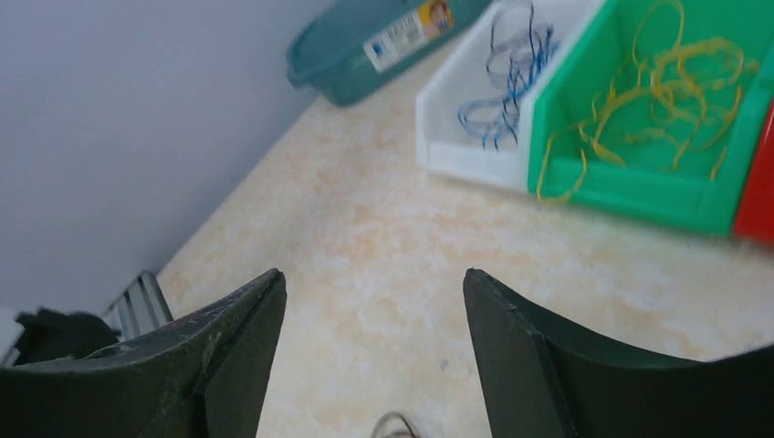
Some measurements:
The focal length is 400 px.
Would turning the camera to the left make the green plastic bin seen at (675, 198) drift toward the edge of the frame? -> yes
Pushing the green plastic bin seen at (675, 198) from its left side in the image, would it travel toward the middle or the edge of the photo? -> the edge
